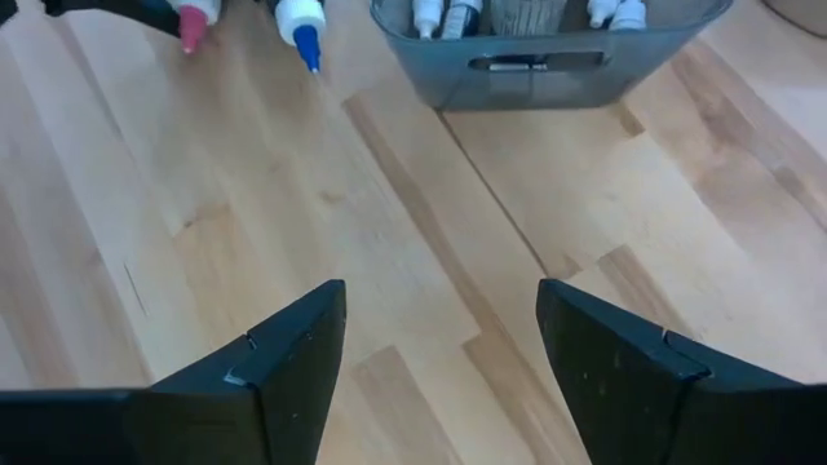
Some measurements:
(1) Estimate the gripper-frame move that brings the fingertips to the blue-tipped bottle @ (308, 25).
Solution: 70 millimeters to the left, 82 millimeters up and 167 millimeters forward.
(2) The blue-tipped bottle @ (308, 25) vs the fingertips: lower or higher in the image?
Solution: Higher.
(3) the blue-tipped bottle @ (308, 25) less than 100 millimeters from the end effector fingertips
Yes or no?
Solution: No.
